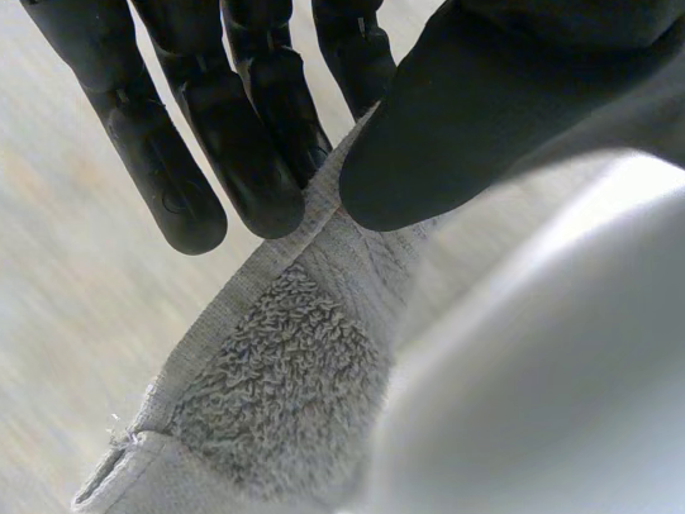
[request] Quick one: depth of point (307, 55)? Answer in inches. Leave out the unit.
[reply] 24
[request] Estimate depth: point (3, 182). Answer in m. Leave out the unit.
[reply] 0.51
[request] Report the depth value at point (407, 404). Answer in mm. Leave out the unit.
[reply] 550
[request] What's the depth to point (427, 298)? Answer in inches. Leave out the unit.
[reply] 26
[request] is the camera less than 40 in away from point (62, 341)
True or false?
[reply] true
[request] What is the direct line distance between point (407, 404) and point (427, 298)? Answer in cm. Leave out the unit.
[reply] 16
